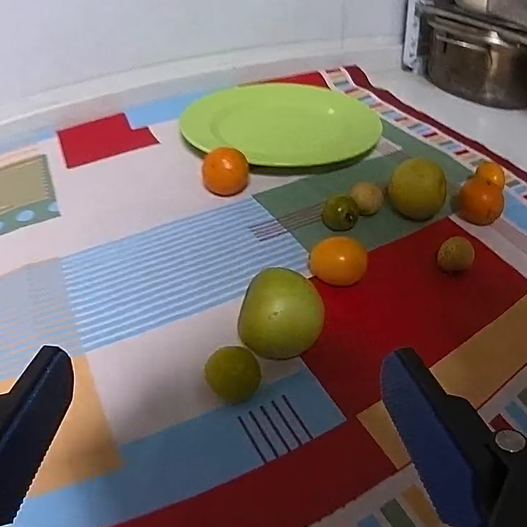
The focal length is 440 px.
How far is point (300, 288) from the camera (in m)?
0.226
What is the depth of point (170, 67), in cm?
52.9
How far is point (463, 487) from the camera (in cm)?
6.0
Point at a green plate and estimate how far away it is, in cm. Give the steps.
Location: (280, 123)
Edges: (179, 125), (381, 125)
Span in pixels = 381 − 179 = 202 px
Actual span ≈ 22.0 cm
Depth = focal length × actual span / span in pixels = 440 × 22.0 / 202 = 47.9 cm
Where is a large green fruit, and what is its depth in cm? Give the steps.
Location: (280, 313)
Edges: (268, 358), (296, 273)
Span in pixels = √((296 − 268)² + (358 − 273)²) = 89 px
Actual span ≈ 4.7 cm
Depth = focal length × actual span / span in pixels = 440 × 4.7 / 89 = 23.2 cm
